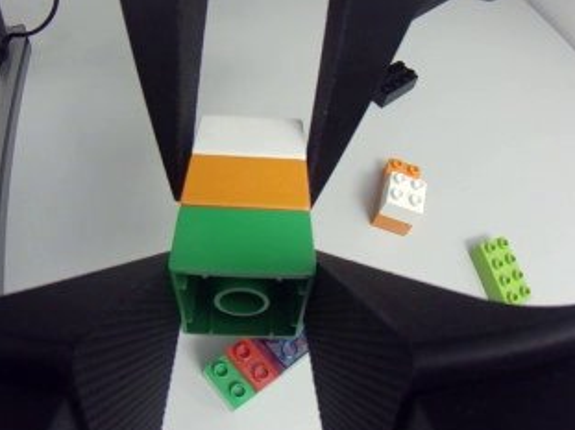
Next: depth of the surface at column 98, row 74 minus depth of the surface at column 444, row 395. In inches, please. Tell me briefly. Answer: Looks like 13.9 in.
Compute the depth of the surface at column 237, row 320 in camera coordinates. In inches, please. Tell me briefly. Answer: About 4.3 in.
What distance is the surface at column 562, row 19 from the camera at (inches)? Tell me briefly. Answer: It's 24.3 in away.
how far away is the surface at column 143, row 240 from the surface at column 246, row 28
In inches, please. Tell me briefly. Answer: I'd say 11.7 in.
